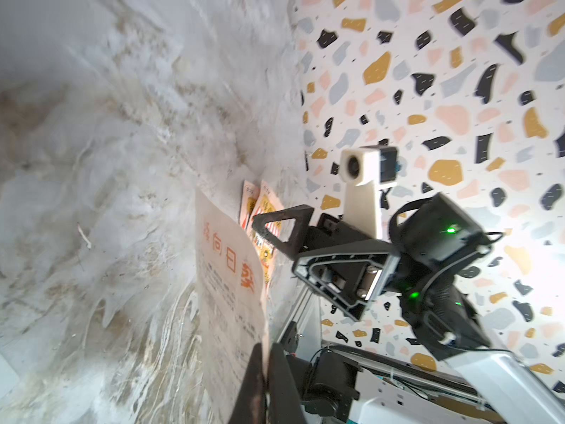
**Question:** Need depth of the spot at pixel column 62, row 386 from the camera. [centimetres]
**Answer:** ~14.7 cm

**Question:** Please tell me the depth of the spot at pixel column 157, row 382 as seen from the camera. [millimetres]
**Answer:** ~213 mm

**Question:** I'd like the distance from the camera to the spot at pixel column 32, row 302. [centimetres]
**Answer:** ~13.3 cm

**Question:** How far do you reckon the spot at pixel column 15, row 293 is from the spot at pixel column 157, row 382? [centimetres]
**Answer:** ~14.2 cm

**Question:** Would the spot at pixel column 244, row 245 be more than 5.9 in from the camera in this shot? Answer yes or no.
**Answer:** no

